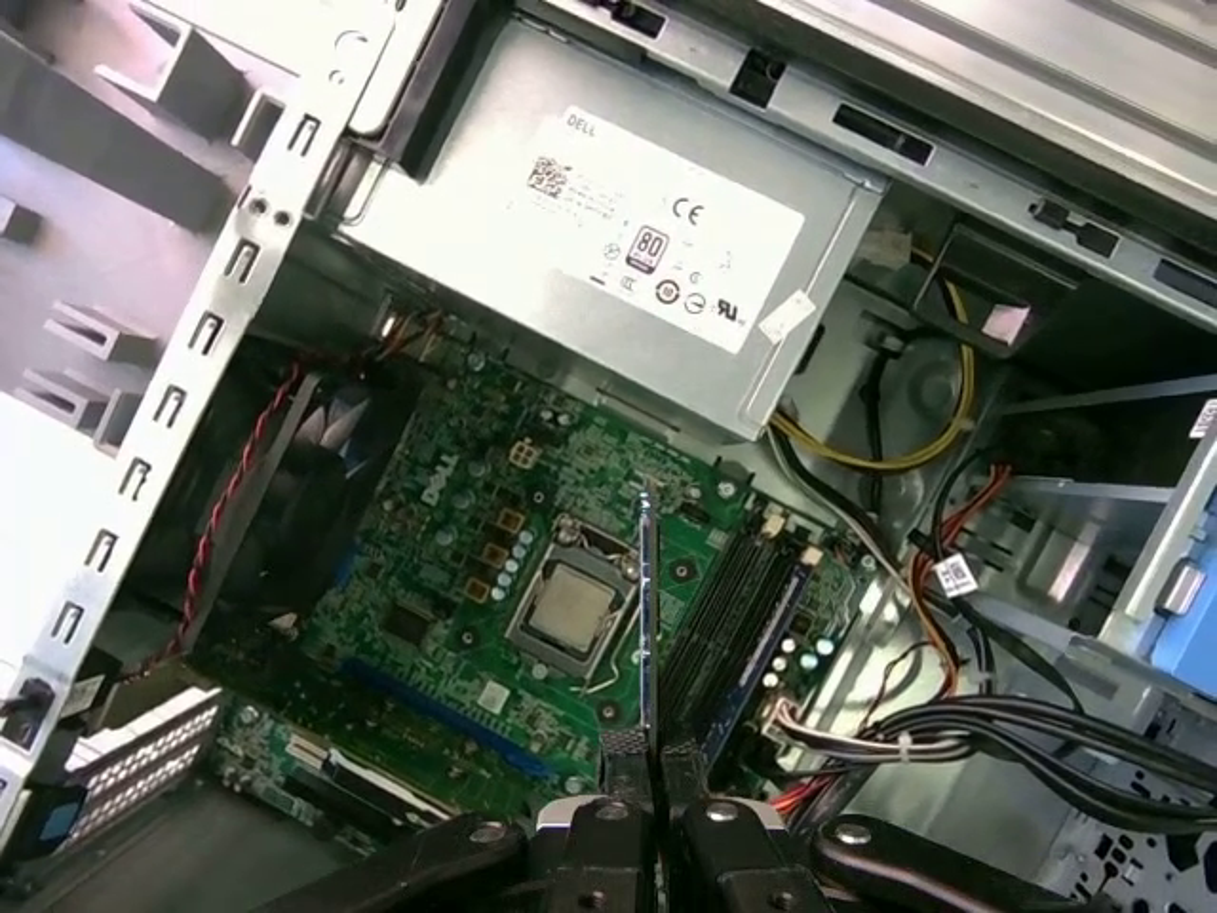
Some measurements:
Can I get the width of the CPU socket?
I'd estimate 46 mm.
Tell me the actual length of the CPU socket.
I'd say 65 mm.
